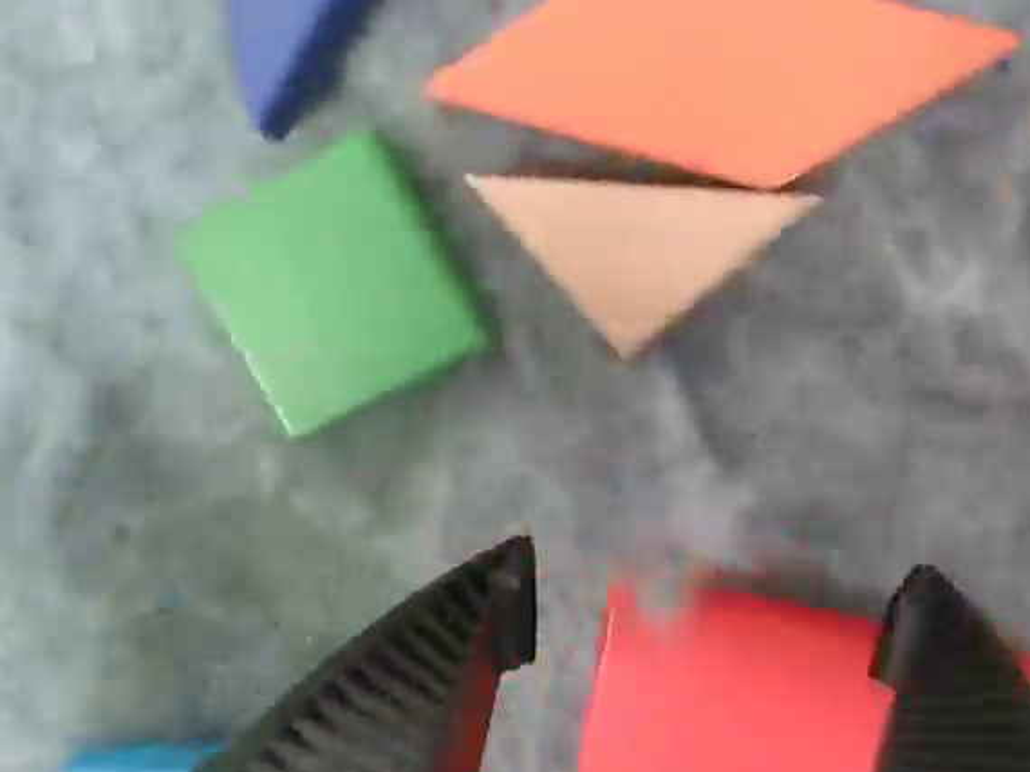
If the gripper ignored the item closer to the image's bottom edge, which of the block at (x=327, y=275) or the red triangle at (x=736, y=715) would it pick?
=> The block.
After turning this image a quarter turn counterclockwise, is the red triangle above or below the block at (x=327, y=275)?
=> Above.
A horizontal line sweeps up the photo from the bottom edge. Which of the block at (x=327, y=275) or the red triangle does it touch first?
=> The red triangle.
In the camera's image, would moving the block at (x=327, y=275) straight to the right head it toward the red triangle?
=> Yes.
